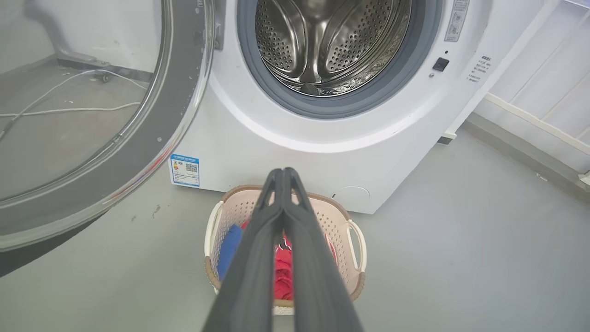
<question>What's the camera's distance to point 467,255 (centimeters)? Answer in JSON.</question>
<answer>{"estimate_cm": 72.2}</answer>
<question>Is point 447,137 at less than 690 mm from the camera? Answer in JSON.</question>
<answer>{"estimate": false}</answer>
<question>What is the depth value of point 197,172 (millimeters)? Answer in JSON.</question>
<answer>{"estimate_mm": 584}</answer>
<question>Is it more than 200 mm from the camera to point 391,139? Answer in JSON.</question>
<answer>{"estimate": true}</answer>
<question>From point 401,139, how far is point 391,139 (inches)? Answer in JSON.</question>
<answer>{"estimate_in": 0.9}</answer>
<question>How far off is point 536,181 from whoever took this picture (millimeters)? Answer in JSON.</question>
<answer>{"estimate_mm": 1202}</answer>
